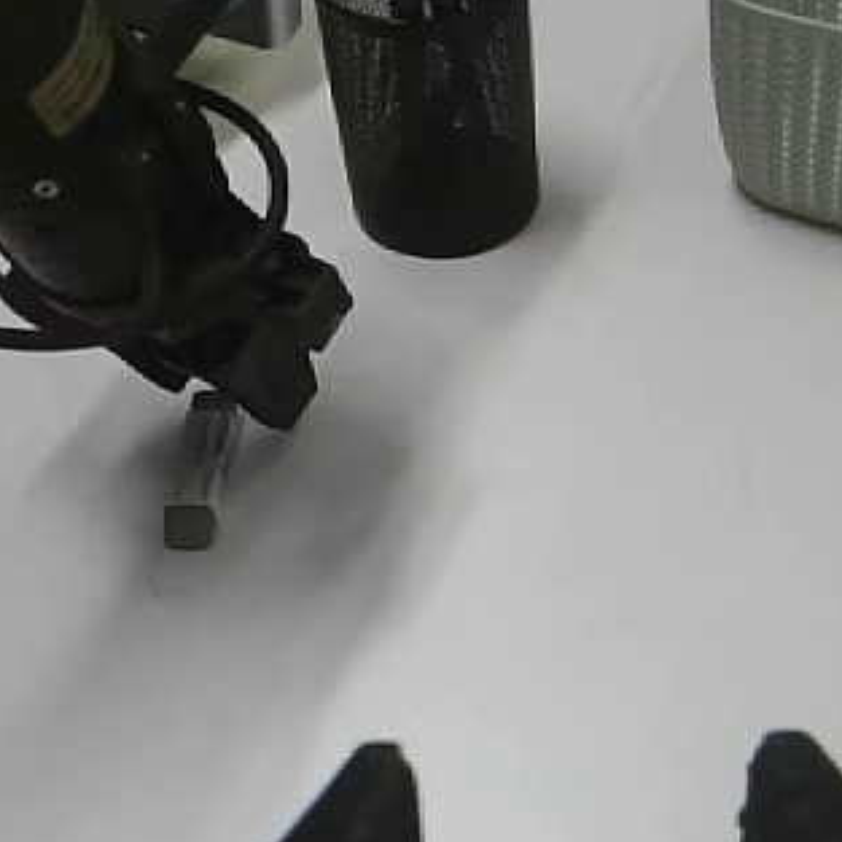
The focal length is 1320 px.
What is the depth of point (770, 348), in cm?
47.8
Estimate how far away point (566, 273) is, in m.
0.507
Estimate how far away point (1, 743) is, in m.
0.381
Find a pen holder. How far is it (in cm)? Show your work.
Position in the image: (429, 60)
Endpoints: (339, 118), (533, 107)
Size in the image = √((533 − 339)² + (118 − 107)²) = 194 px
Physical size ≈ 7.1 cm
Distance = focal length × physical size ÷ size in the image = 1320 × 7.1 ÷ 194 = 48.3 cm
